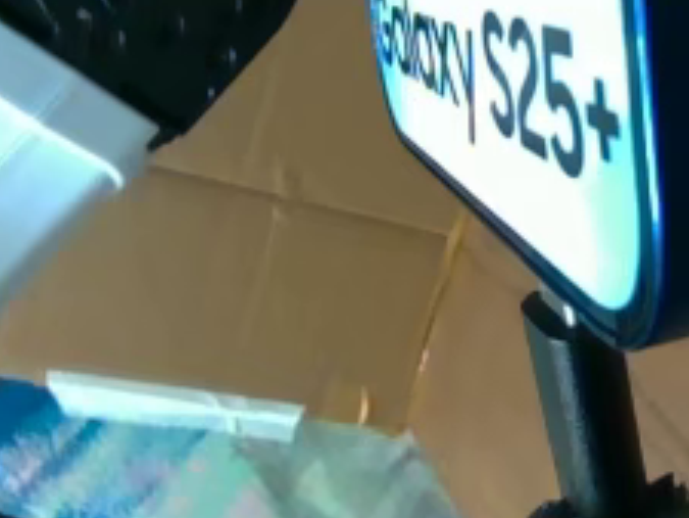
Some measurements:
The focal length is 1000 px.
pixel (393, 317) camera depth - 40 inches
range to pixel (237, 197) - 38 inches
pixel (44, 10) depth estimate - 10 inches
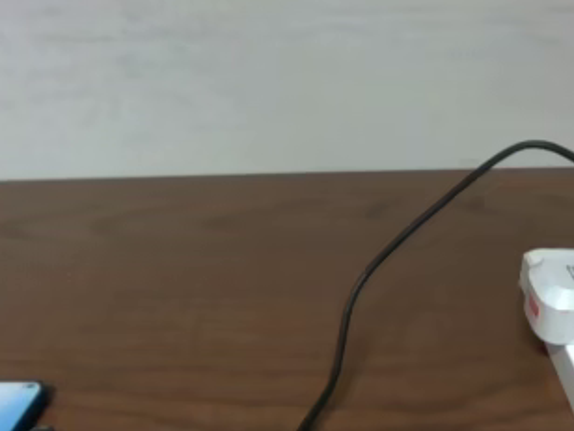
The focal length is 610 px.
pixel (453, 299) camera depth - 16 inches
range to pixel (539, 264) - 13 inches
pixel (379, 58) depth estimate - 22 inches
